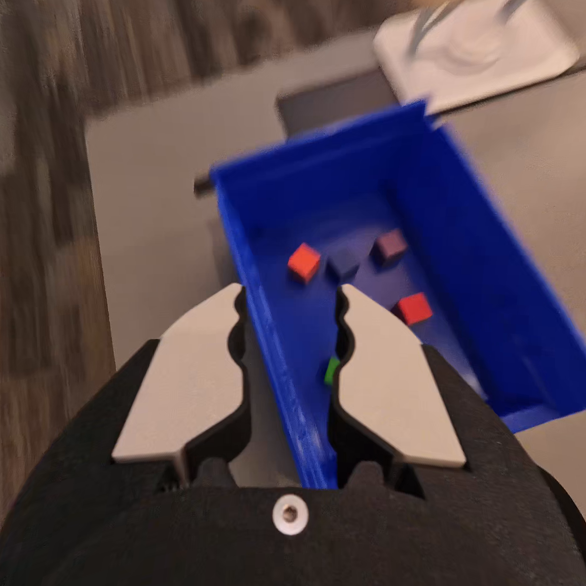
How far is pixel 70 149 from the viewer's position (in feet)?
4.70

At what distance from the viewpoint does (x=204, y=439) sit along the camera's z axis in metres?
0.06

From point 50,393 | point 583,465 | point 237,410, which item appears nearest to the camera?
point 237,410

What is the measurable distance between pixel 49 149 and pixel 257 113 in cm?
156.0

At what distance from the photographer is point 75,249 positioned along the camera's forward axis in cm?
125.0

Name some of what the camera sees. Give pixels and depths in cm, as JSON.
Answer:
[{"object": "orange cube", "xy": [303, 261], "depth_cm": 31.9}, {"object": "blue bin", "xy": [507, 296], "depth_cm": 24.7}]

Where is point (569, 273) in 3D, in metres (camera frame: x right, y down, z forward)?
(0.296, -0.019, 0.319)

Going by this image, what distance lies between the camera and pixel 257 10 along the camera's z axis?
1616 millimetres

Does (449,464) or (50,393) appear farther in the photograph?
(50,393)

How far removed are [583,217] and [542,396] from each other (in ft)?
0.76

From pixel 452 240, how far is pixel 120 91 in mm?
1847

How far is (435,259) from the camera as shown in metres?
0.33

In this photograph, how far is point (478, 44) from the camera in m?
0.42

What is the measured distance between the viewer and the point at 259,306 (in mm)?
266

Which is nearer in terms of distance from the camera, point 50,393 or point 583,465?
point 583,465

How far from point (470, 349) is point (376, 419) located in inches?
11.15

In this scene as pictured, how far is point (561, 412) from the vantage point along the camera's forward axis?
0.748 ft

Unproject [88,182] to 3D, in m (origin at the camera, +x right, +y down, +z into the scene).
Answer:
(-0.915, -0.491, 1.359)
